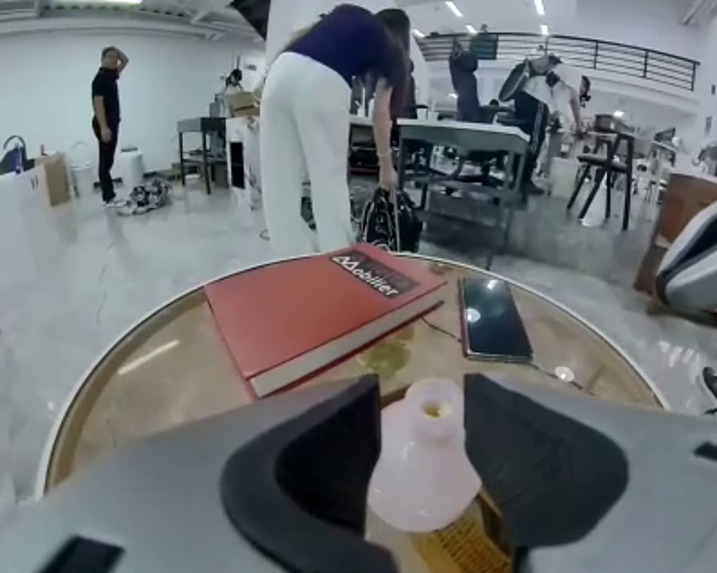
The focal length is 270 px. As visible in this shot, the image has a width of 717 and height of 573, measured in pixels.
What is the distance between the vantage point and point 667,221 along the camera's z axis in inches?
33.96

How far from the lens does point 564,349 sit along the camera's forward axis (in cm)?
27.0

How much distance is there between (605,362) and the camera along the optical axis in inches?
9.40

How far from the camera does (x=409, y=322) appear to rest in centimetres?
32.1

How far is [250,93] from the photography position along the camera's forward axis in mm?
2978

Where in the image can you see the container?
(425,454)

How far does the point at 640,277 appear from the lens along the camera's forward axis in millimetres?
1154

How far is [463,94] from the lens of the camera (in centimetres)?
154.7

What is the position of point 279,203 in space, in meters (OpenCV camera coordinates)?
(-0.340, -0.338, 1.118)

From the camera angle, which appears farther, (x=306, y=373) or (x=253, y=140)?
(x=253, y=140)

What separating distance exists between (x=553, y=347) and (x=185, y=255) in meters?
1.821

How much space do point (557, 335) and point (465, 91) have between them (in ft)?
6.537

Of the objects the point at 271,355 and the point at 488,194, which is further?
the point at 488,194

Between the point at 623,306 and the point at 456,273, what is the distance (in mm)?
1425

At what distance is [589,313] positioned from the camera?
3.438ft

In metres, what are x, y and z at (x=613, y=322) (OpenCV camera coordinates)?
(1.207, 0.223, 0.967)

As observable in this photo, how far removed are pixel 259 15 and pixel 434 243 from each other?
4.556 m

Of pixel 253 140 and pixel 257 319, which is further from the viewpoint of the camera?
pixel 253 140
